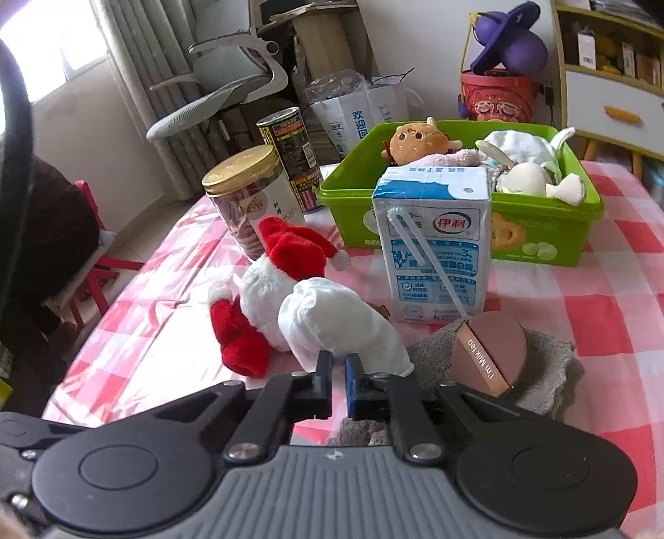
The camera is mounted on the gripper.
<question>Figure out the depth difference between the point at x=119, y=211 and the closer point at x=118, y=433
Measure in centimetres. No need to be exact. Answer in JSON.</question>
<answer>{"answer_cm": 129}</answer>
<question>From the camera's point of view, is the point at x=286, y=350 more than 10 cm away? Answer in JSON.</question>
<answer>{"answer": true}</answer>
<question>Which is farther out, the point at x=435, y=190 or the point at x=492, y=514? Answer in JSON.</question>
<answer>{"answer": "point at x=435, y=190"}</answer>
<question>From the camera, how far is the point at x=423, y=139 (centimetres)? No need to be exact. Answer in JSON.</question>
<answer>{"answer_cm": 29}</answer>
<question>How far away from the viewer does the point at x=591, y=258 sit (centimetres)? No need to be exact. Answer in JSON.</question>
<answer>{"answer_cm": 20}</answer>
